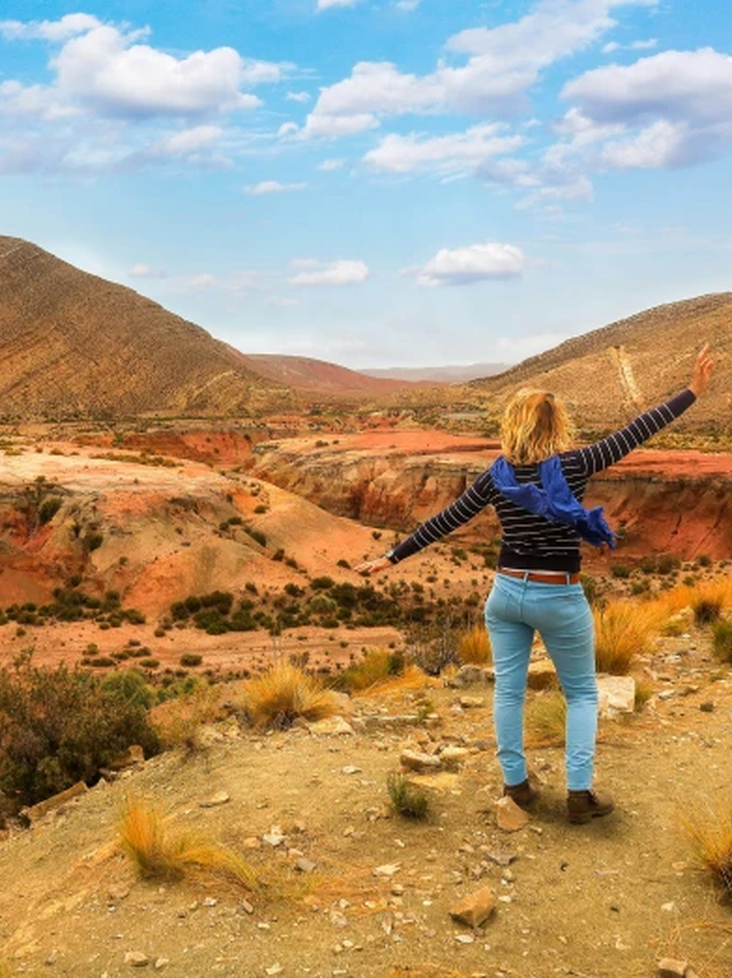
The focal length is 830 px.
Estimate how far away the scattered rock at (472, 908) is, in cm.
393.0
